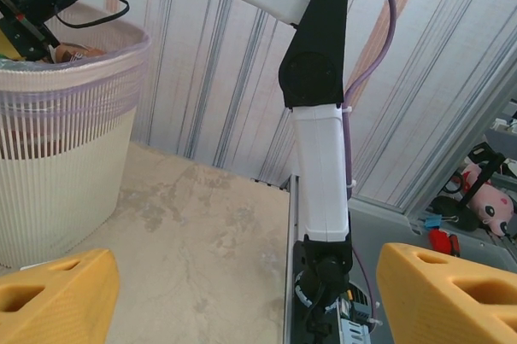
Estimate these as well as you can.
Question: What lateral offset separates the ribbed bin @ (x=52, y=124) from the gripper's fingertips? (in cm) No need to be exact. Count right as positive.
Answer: -19

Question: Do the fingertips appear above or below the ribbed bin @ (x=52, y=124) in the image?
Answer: below

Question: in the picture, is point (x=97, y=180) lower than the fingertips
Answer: no

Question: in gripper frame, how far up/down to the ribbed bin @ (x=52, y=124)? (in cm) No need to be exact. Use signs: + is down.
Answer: 6

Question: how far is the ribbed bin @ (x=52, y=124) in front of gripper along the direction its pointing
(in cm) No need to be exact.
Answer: 24

